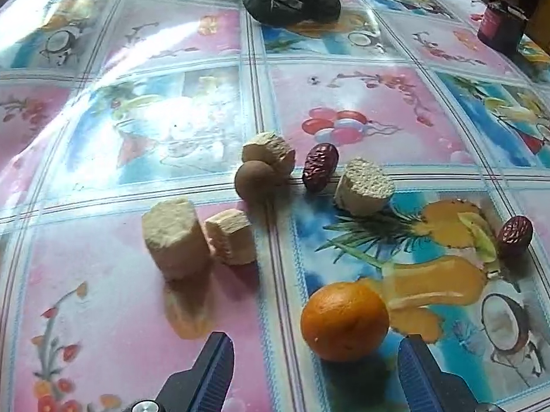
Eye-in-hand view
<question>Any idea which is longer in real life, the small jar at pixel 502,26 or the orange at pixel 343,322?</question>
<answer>The small jar.</answer>
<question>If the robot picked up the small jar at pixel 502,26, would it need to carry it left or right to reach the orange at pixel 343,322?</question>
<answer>Left.</answer>
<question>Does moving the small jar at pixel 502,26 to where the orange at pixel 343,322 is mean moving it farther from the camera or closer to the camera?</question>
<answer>Closer.</answer>
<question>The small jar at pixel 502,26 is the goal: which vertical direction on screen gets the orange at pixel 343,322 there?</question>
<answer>Up.</answer>
